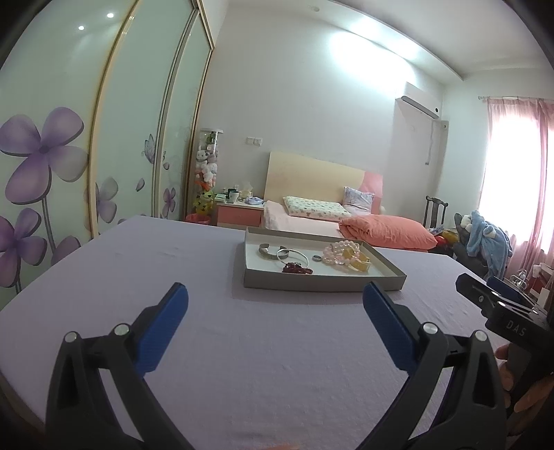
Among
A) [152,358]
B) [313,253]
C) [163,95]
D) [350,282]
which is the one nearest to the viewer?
[152,358]

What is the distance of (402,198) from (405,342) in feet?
10.487

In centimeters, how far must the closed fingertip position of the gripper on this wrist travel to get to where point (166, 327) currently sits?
7.3

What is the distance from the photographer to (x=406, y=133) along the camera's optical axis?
2412 mm

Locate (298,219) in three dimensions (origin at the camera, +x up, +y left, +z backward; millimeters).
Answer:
(56, -203, -1912)

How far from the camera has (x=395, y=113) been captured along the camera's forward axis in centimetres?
230.4

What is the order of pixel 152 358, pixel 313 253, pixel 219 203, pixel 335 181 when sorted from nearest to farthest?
pixel 152 358 → pixel 313 253 → pixel 219 203 → pixel 335 181

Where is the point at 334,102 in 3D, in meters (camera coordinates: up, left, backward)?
(1.491, -0.706, -2.206)

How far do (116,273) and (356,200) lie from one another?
245.6 centimetres

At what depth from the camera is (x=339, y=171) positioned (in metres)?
2.400

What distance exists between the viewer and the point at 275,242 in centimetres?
52.2

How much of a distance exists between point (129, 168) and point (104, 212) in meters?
0.339

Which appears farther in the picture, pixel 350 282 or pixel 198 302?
pixel 350 282

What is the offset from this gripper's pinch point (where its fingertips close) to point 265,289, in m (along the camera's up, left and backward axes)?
(-0.070, 0.018, -0.206)

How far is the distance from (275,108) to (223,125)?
2.014ft

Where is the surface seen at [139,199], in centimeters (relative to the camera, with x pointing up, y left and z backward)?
(17.8, 91.3, -120.3)

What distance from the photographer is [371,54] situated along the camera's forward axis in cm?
200.2

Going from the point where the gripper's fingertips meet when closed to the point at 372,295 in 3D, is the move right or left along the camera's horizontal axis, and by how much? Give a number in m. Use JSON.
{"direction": "right", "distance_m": 0.050}

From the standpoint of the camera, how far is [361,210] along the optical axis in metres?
2.354

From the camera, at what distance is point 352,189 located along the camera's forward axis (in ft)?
7.785

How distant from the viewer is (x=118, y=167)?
34.40 inches

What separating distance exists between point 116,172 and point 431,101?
3793 millimetres

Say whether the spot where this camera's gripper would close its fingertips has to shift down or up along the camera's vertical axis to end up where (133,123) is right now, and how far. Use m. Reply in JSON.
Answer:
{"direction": "up", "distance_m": 0.625}

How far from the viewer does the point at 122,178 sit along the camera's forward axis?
0.946m

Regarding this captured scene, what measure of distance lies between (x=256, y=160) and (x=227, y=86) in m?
0.970

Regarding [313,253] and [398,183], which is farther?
[398,183]

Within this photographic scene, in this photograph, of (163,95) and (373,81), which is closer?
(163,95)
